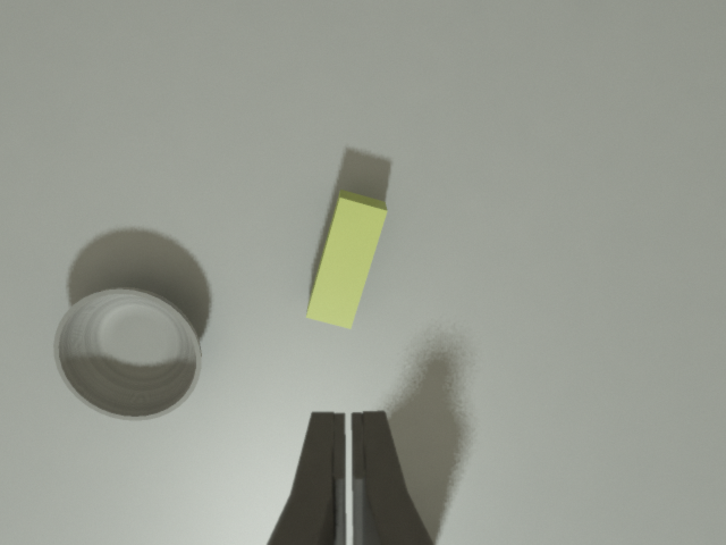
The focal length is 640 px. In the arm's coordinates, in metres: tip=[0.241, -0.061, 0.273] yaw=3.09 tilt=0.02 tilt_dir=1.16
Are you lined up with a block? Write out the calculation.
Block: pixel (346, 259)
Spot straight below the gripper: (348, 174)
Error right in the image ≈ -0.002 m
Error up in the image ≈ -0.045 m
Image right, in the arm's axes = (cos(yaw), sin(yaw)) = (cos(3.09), sin(3.09)) = (-0.999, 0.052)
Image up, in the arm's axes = (-sin(yaw), cos(yaw)) = (-0.052, -0.999)
Move = error right × image right + error up × image up = -0.002 × (-0.999, 0.052) + (-0.045) × (-0.052, -0.999) = (0.004, 0.045) m
Target = tip + move = (0.241, -0.061) + (0.004, 0.045) = (0.245, -0.016) m
Distance to move = √(0.004² + 0.045²) = 0.045 m
Lined up (within 0.02 m)? 0.045 ≥ 0.02, so no
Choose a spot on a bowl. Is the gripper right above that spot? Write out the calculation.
Bowl: pixel (128, 353)
Spot straight below the gripper: (348, 174)
Error right in the image ≈ -0.141 m
Error up in the image ≈ -0.114 m
Image right, in the arm's axes = (cos(yaw), sin(yaw)) = (cos(3.09), sin(3.09)) = (-0.999, 0.052)
Image up, in the arm's axes = (-sin(yaw), cos(yaw)) = (-0.052, -0.999)
Move = error right × image right + error up × image up = -0.141 × (-0.999, 0.052) + (-0.114) × (-0.052, -0.999) = (0.147, 0.107) m
Target = tip + move = (0.241, -0.061) + (0.147, 0.107) = (0.388, 0.046) m
Distance to move = √(0.147² + 0.107²) = 0.182 m
Lined up (within 0.02 m)? 0.182 ≥ 0.02, so no
